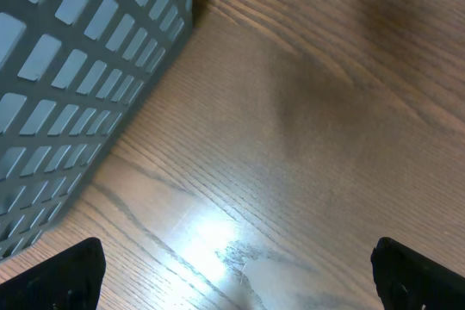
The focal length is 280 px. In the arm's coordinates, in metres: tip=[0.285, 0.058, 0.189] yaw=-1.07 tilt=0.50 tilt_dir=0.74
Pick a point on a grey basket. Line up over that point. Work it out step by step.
Grey basket: pixel (35, 102)
Going straight down, the gripper lands at: (258, 193)
Error right in the image: about -0.125 m
Error up in the image: about 0.065 m
Image right, in the arm's axes = (cos(yaw), sin(yaw)) = (cos(-1.07), sin(-1.07)) = (0.480, -0.877)
Image up, in the arm's axes = (-sin(yaw), cos(yaw)) = (0.877, 0.480)
Move = error right * image right + error up * image up = -0.125 * (0.480, -0.877) + 0.065 * (0.877, 0.480) = (-0.003, 0.141) m
Target = tip + move = (0.285, 0.058) + (-0.003, 0.141) = (0.282, 0.199) m
Distance to move = sqrt((-0.003)^2 + 0.141^2) = 0.141 m
Already lined up (within 0.02 m)? 0.141 >= 0.02, so no
